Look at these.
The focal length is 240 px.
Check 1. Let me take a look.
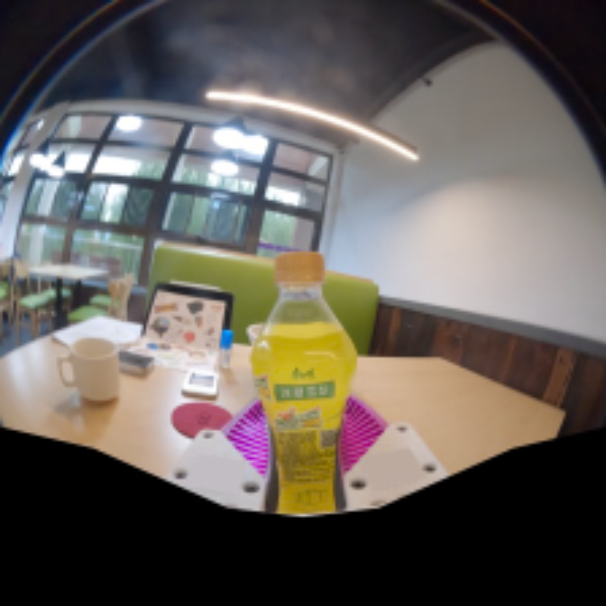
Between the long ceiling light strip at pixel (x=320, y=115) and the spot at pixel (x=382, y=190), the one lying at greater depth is the spot at pixel (x=382, y=190).
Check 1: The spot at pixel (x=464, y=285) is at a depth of 1.04 meters.
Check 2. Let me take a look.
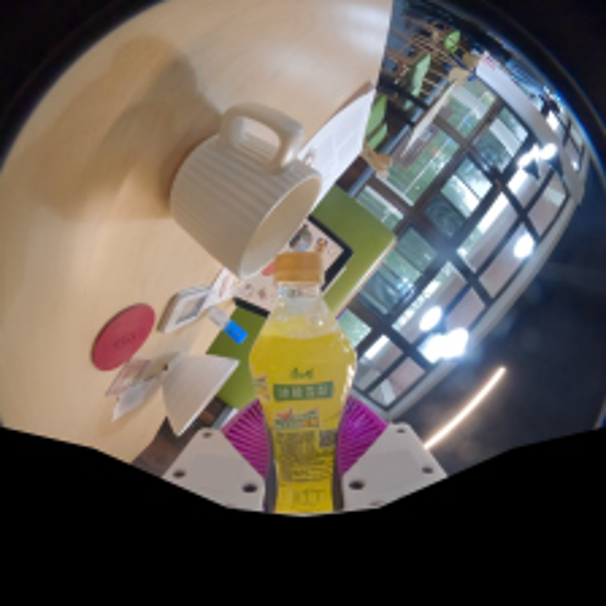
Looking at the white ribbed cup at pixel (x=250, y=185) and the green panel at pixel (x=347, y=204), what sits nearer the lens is the white ribbed cup.
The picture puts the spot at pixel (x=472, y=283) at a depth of 2.56 meters.
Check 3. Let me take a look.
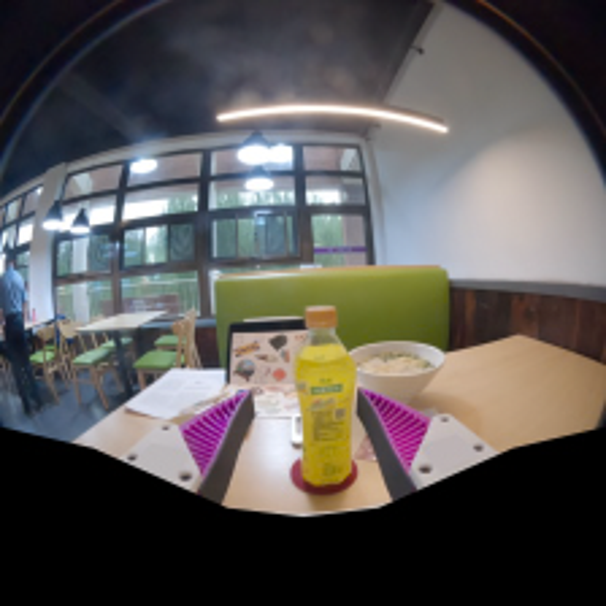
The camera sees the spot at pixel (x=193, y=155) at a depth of 2.63 meters.
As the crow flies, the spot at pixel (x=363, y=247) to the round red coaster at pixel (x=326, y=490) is 3.16 meters.
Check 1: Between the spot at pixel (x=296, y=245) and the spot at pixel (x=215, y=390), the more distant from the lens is the spot at pixel (x=296, y=245).
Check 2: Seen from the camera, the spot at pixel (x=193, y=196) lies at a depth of 0.11 meters.
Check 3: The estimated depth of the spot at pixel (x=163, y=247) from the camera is 2.73 meters.
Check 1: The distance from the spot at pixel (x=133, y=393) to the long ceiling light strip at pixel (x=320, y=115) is 1.30 meters.
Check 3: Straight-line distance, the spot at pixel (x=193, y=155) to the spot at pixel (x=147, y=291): 2.04 meters.
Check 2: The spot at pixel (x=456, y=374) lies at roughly 2.69 meters from the camera.
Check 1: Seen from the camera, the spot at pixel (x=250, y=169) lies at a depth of 2.80 meters.
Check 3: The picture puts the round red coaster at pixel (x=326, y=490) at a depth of 0.22 meters.
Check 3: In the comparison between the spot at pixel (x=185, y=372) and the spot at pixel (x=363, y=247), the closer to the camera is the spot at pixel (x=185, y=372).
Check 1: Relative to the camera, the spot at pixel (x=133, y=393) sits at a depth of 0.27 meters.
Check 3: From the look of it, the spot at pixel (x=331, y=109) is 0.83 meters from the camera.
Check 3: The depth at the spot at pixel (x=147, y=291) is 2.73 meters.
